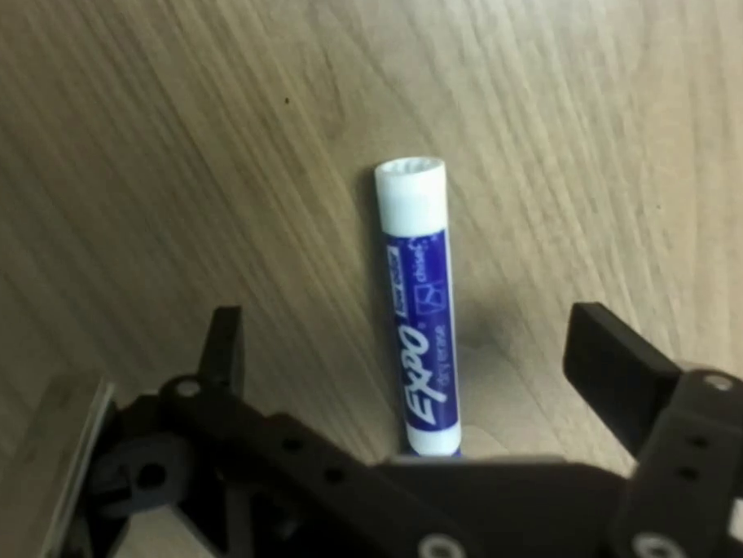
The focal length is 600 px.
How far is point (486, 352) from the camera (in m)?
0.19
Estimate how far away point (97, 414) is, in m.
0.10
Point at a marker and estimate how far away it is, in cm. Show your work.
Location: (408, 177)
Edge pixels: (394, 308), (452, 305)
Size in pixels = sqrt((452 - 394)^2 + (308 - 305)^2) = 58 px
True size: about 1.6 cm
Depth = focal length * true size / size in pixels = 600 * 1.6 / 58 = 16.6 cm
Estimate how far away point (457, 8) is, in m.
0.15
